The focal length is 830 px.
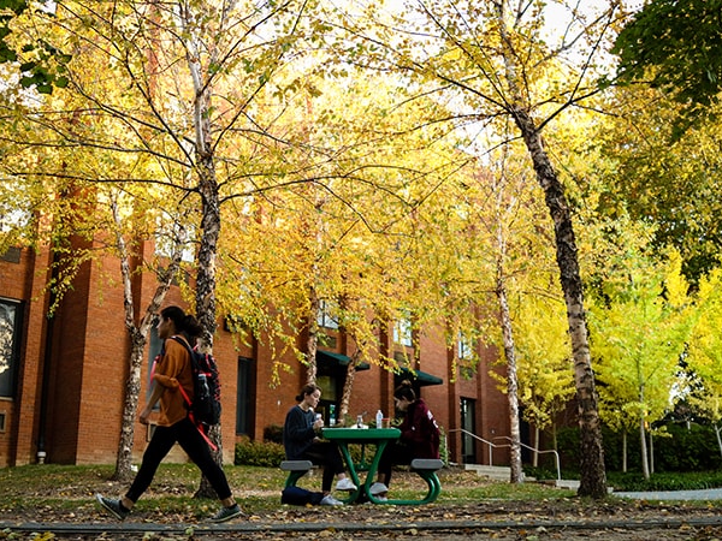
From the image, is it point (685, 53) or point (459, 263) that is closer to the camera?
point (685, 53)

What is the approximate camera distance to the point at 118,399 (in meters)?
20.0

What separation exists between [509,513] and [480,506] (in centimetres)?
83

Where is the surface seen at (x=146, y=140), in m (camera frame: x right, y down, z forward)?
(-3.39, -2.06, 13.03)

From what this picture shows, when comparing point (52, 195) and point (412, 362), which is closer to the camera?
point (52, 195)

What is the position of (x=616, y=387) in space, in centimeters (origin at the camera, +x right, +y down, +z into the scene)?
(765, 351, 2494)

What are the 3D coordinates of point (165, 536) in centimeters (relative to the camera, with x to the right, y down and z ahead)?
(-151, 206, 640)

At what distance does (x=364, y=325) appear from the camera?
1933 cm

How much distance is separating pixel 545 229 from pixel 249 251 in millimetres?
9447

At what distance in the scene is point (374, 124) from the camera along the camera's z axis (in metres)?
12.9

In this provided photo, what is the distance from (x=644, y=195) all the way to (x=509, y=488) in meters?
6.43

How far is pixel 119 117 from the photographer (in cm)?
1100

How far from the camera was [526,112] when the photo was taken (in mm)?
11530

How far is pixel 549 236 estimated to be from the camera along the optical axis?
875 inches

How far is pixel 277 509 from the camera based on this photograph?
866cm

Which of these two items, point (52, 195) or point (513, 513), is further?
point (52, 195)

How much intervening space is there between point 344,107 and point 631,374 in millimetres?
10847

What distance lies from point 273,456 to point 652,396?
424 inches

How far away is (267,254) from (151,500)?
6.39 meters

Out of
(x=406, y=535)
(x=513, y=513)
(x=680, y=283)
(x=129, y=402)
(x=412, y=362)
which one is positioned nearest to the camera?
(x=406, y=535)

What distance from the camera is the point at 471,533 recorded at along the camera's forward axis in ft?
22.4

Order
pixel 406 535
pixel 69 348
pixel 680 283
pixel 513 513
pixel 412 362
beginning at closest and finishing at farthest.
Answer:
pixel 406 535
pixel 513 513
pixel 69 348
pixel 680 283
pixel 412 362

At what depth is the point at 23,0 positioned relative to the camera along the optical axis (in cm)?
712
